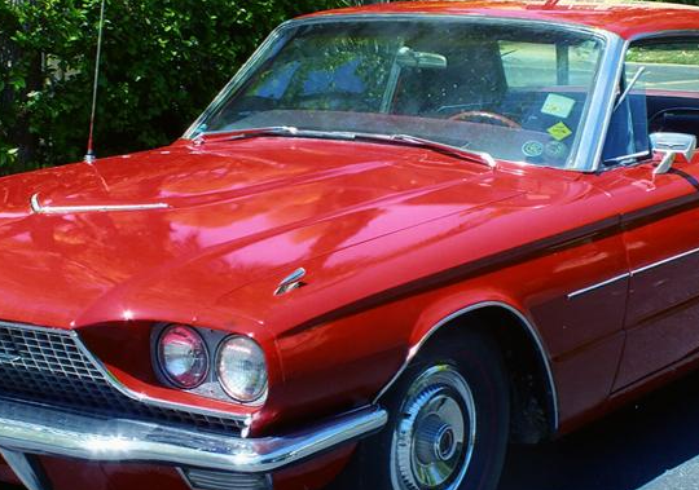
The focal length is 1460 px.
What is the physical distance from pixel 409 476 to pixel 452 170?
1239mm

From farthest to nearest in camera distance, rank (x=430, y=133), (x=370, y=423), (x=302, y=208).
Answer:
1. (x=430, y=133)
2. (x=302, y=208)
3. (x=370, y=423)

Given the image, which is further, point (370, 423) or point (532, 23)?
point (532, 23)

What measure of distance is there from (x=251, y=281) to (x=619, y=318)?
1.54 meters

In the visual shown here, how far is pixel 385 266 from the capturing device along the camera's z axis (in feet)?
12.8

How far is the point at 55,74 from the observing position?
7952mm

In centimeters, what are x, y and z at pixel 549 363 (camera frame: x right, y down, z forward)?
(61, 36, 447)

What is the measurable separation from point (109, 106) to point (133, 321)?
4.58 m

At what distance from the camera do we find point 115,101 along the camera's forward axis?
8019 mm

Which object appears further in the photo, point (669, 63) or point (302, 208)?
point (669, 63)

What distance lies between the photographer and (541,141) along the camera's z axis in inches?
197

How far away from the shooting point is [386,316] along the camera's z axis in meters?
3.85

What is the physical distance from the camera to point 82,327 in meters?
3.61

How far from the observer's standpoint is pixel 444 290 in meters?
4.06

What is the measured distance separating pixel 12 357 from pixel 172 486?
0.56 metres

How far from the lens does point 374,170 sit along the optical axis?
16.1ft

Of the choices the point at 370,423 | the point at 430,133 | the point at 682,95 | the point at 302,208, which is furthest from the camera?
the point at 682,95

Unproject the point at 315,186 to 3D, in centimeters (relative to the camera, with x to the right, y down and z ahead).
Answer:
(-11, -19, 468)

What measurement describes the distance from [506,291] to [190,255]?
0.96m

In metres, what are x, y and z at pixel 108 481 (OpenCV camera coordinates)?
(-0.62, 0.61, 3.71)

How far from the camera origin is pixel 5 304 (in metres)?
3.74

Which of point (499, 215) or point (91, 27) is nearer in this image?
point (499, 215)

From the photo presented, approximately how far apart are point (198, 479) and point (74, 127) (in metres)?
4.56
